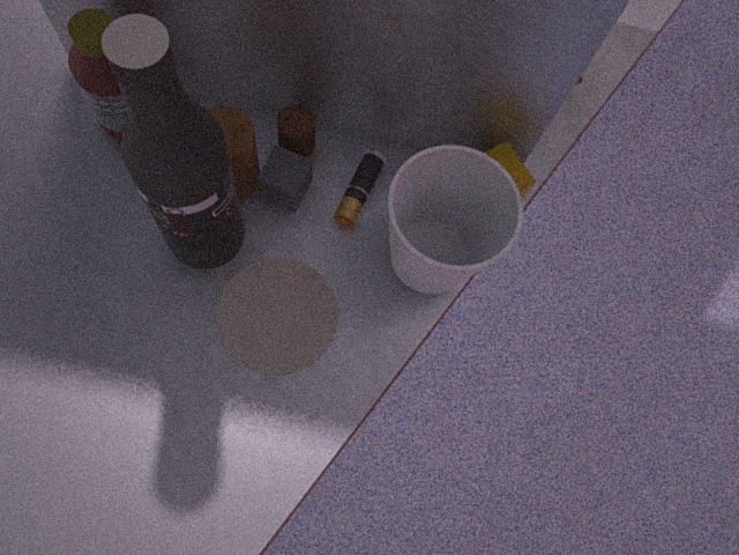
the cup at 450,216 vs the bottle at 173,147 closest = the bottle
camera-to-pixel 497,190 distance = 18.4 in
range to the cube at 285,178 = 19.9 in
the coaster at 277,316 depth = 19.7 in
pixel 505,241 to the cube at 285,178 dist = 6.8 in
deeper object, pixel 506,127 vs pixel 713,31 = pixel 713,31
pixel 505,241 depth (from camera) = 17.7 in
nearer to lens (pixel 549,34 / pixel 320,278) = pixel 549,34
